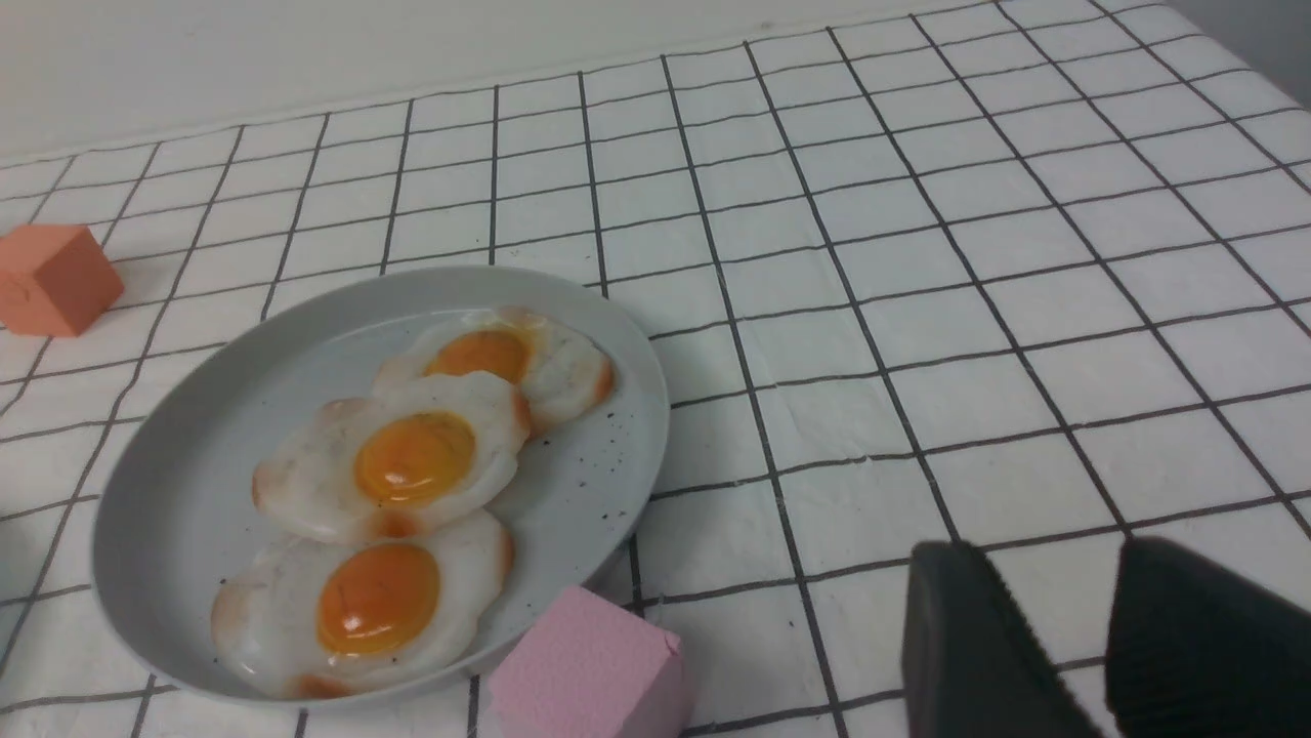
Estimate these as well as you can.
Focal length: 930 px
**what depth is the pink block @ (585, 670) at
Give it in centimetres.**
22.0 centimetres

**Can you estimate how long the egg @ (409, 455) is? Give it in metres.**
0.088 metres

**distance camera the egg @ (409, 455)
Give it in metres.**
0.299 metres

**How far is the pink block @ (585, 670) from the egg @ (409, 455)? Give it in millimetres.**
111 millimetres

